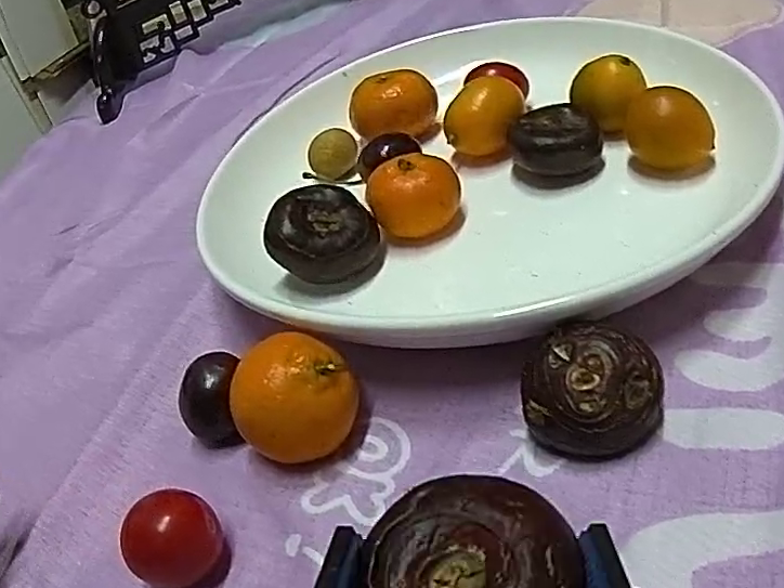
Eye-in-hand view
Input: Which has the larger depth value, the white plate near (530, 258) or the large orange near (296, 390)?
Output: The white plate.
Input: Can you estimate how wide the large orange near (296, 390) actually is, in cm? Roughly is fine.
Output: 4 cm.
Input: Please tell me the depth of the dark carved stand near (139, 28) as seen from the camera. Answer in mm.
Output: 554 mm.
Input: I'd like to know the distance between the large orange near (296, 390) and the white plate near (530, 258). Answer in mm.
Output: 104 mm.
